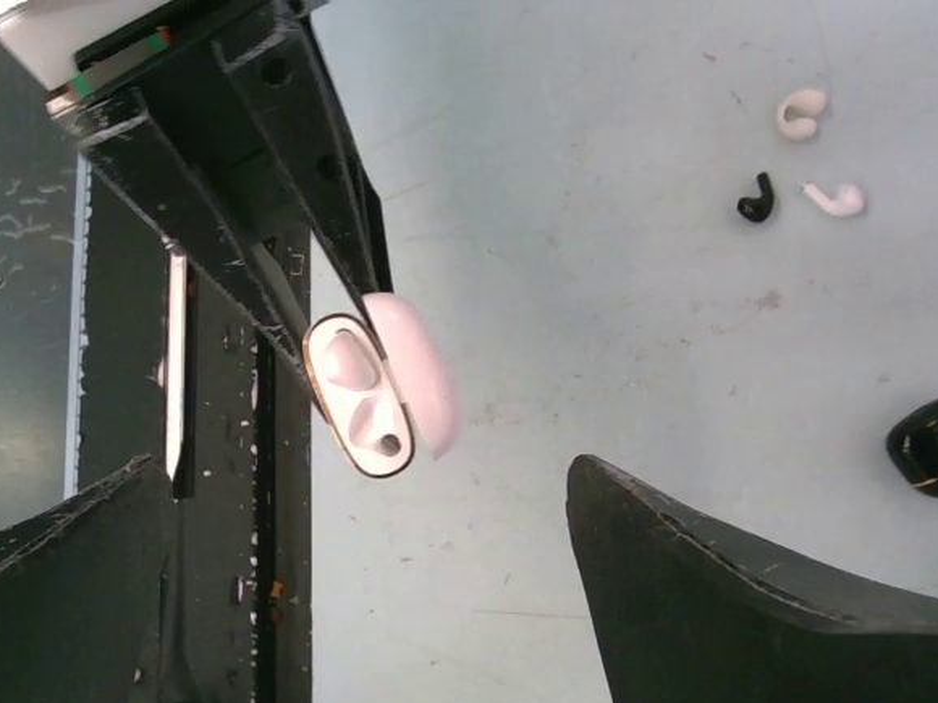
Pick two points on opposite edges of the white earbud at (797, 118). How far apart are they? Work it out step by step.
Real span ≈ 2.9 cm
Edge pixels: (790, 139), (808, 89)
Span in pixels = √((808 - 790)² + (139 - 89)²) = 53 px
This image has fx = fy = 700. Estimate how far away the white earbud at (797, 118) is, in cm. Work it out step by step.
Distance from the camera = focal length · real span / span in pixels = 700 · 2.9 / 53 = 38.3 cm
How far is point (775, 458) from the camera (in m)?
0.378
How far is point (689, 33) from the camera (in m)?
0.417
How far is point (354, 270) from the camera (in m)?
0.215
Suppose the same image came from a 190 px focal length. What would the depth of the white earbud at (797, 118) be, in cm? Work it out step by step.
Distance from the camera = focal length · real span / span in pixels = 190 · 2.9 / 53 = 10.4 cm
